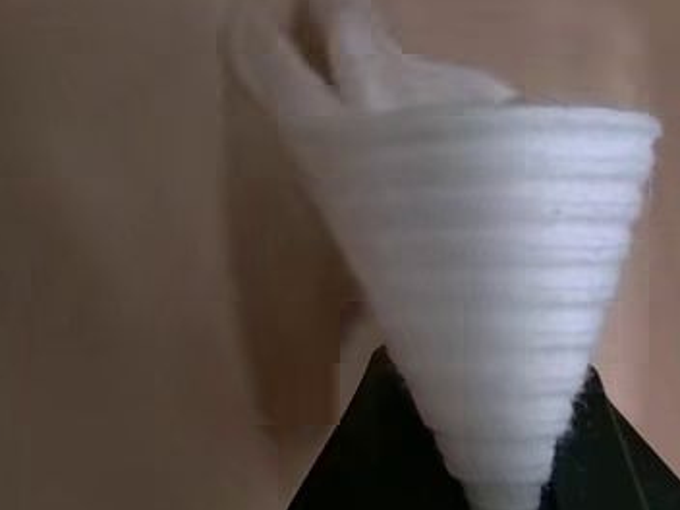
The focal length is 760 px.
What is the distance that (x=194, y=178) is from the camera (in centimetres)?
10.5

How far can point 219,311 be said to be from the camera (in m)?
0.108

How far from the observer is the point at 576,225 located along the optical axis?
2.32 inches

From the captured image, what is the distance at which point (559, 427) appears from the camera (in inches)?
2.40

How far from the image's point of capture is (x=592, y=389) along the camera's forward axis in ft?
0.212

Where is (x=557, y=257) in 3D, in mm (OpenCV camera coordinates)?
(17, 0, 59)

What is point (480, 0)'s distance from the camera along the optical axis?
125mm

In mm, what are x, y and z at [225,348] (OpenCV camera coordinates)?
(-16, 13, 109)

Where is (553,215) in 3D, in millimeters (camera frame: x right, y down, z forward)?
(17, -3, 58)

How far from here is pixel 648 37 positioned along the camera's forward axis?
0.460 feet

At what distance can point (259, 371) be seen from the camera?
11.0 centimetres

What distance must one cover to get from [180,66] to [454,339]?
0.062m

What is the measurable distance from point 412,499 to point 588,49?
0.345ft

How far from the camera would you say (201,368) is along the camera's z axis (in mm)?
108
